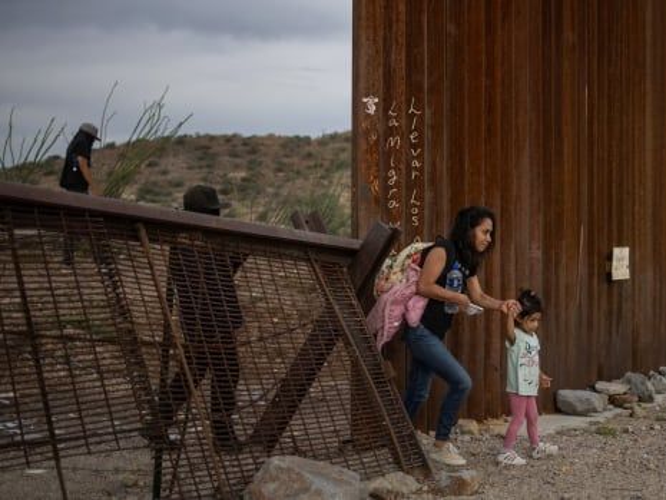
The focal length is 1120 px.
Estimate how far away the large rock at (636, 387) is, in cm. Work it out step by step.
Opposite edges: (630, 371), (650, 402)
Real size: about 32.1 cm
Size in pixels = sqrt((650 - 630)^2 + (402 - 371)^2) = 37 px
Distance from the camera = focal length * real size / size in pixels = 1120 * 32.1 / 37 = 971.7 cm
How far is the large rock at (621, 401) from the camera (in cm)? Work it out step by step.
Opposite edges: (608, 401), (638, 401)
Real size: about 24.5 cm
Size in pixels = 638 - 608 = 30 px
Distance from the camera = focal length * real size / size in pixels = 1120 * 24.5 / 30 = 914.7 cm
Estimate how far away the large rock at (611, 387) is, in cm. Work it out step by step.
Opposite edges: (594, 389), (629, 387)
Real size: about 29.7 cm
Size in pixels = sqrt((629 - 594)^2 + (389 - 387)^2) = 35 px
Distance from the camera = focal length * real size / size in pixels = 1120 * 29.7 / 35 = 950.4 cm
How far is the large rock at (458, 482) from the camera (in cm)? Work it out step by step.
Opposite edges: (435, 483), (480, 481)
Real size: about 23.6 cm
Size in pixels = sqrt((480 - 435)^2 + (483 - 481)^2) = 45 px
Distance from the camera = focal length * real size / size in pixels = 1120 * 23.6 / 45 = 587.4 cm
